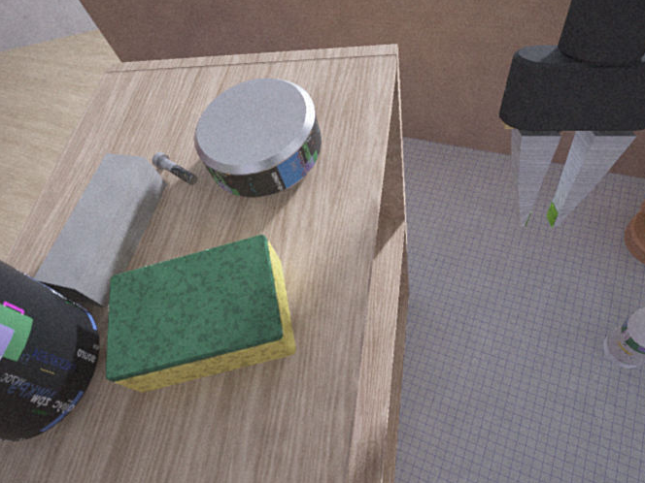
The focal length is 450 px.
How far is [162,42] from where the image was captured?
39.09 inches

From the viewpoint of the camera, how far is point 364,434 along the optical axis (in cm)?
45.6

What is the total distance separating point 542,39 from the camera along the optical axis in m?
0.667

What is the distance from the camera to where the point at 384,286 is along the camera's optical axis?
529mm

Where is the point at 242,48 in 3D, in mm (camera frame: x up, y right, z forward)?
(393, -164, 916)

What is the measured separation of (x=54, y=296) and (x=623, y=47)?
0.407 meters

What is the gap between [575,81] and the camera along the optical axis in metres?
0.352

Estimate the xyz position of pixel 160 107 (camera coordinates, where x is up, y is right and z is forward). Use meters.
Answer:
(0.114, -0.138, 0.378)

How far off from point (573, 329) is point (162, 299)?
678 mm

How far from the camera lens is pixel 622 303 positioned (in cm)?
72.4

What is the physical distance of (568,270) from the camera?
0.764 meters

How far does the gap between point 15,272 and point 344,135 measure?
22.0cm

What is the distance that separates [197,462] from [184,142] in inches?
9.11

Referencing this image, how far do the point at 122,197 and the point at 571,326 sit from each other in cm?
69.0

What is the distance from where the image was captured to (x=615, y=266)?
75.4cm

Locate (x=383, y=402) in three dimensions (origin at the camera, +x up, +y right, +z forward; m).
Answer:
(-0.165, 0.062, 0.468)

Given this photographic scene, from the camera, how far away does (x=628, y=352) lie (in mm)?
637
